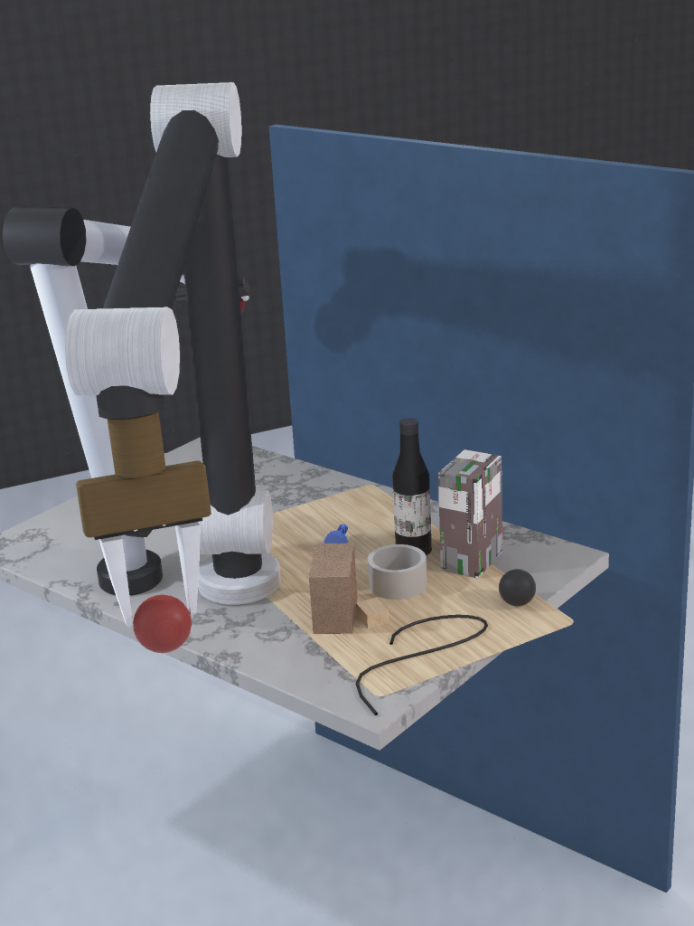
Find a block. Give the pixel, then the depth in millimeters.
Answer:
(372, 612), 2075 millimeters

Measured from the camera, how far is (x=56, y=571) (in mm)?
2295

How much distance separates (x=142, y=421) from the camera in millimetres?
1588

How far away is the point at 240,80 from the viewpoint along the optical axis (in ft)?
14.917

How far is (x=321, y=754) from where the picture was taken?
3272 millimetres

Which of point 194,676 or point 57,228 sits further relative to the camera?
point 194,676

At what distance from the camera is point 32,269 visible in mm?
1908

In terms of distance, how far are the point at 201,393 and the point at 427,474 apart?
1.324 feet

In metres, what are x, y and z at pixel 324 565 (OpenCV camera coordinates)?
(-0.033, 0.153, 2.060)

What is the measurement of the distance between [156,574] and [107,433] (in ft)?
0.892

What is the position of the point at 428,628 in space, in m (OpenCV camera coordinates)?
(0.122, 0.248, 2.068)

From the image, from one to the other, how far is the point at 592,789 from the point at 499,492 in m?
0.904

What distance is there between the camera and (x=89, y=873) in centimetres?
294.0

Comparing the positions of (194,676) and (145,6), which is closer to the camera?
(194,676)

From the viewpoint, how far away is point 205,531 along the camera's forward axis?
2.127m

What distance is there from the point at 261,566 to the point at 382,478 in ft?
2.412

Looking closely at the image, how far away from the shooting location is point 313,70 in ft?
15.204

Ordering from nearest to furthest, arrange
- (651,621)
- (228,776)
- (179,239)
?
(179,239), (651,621), (228,776)

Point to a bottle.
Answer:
(411, 491)
